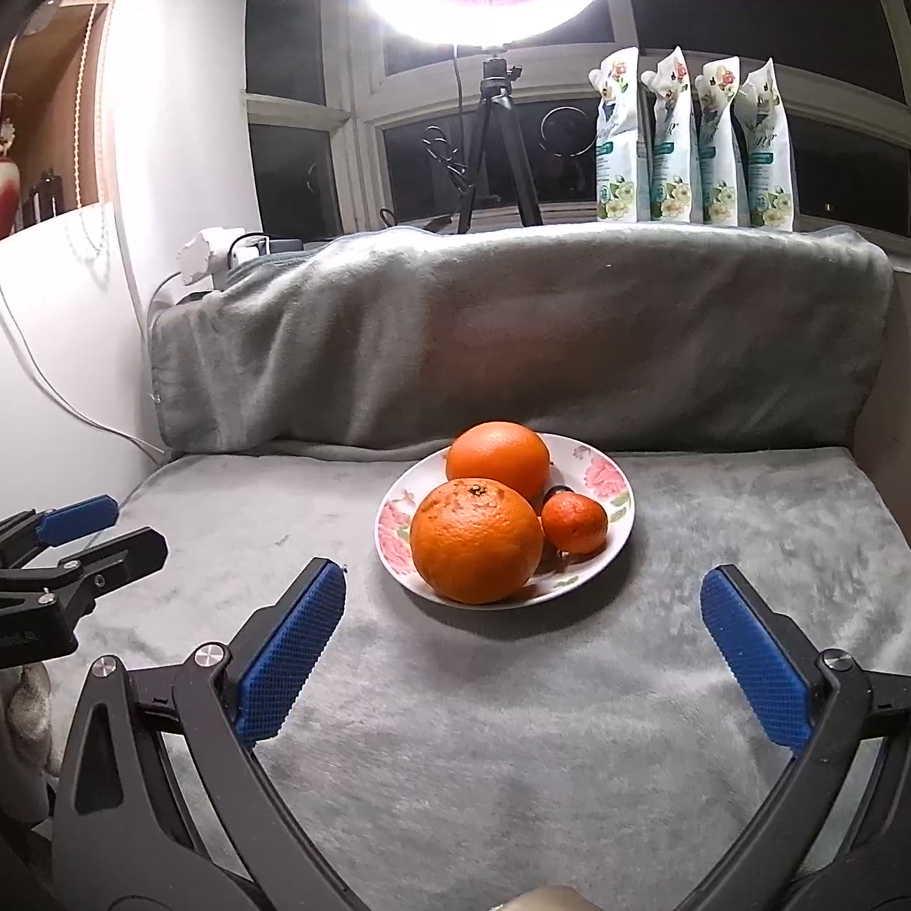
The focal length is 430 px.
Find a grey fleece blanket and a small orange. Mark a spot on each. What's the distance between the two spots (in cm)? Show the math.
Grey fleece blanket: at (464, 760), depth ~ 16.5 cm
Small orange: at (499, 450), depth ~ 29.6 cm
Difference across the image ~ 14.8 cm
Depth difference = 29.6 - 16.5 = 13.1 cm
Straight-line distance = sqrt(difference across the image**2 + depth difference**2) = sqrt(14.8**2 + 13.1**2) = 19.8 cm
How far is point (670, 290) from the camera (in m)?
0.305
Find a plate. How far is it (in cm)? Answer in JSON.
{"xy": [581, 466], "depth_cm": 33.1}
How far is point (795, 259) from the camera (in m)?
0.270
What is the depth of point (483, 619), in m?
0.243
